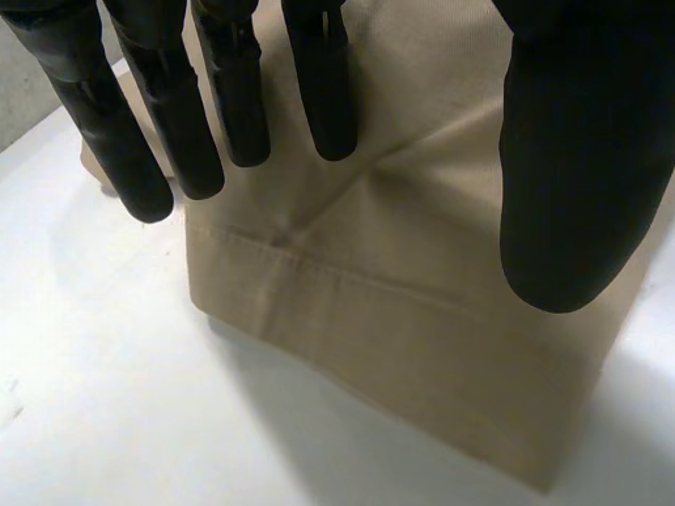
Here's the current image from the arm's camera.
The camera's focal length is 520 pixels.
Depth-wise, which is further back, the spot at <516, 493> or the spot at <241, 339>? The spot at <241, 339>
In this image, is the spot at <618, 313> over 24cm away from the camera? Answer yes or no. No
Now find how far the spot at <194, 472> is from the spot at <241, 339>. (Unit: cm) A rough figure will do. 5cm
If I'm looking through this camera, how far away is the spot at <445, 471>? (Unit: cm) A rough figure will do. 13cm
